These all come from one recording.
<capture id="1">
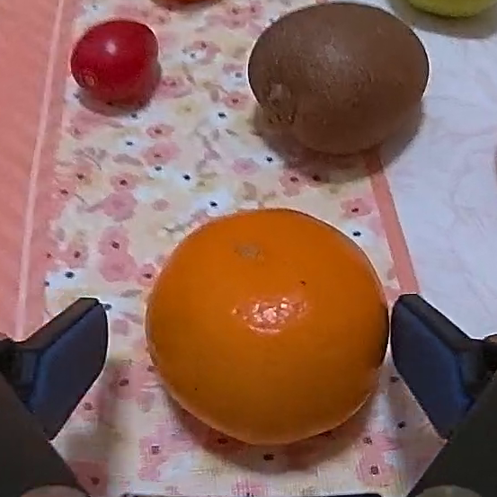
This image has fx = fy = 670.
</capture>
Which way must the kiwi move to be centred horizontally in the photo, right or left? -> left
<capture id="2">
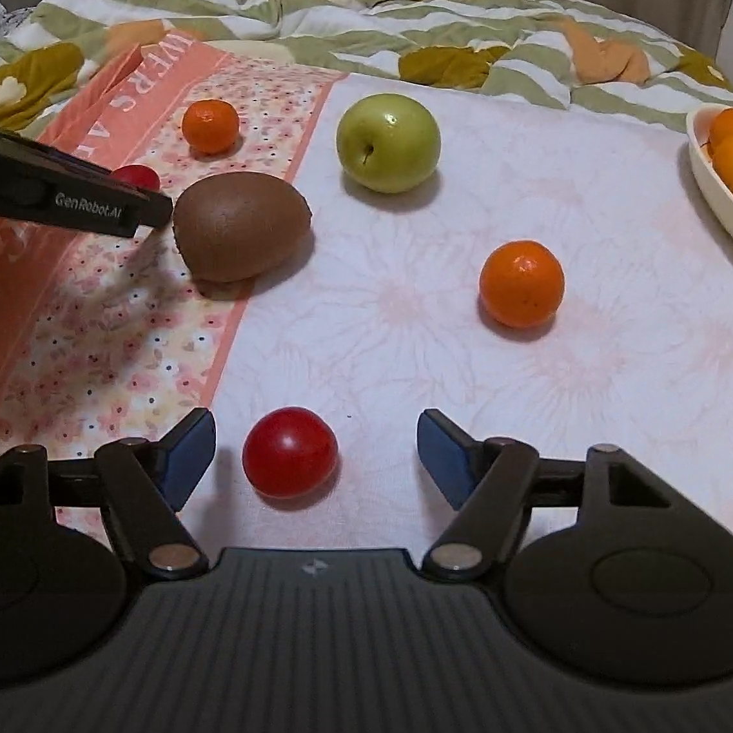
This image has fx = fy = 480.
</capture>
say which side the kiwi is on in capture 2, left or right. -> left
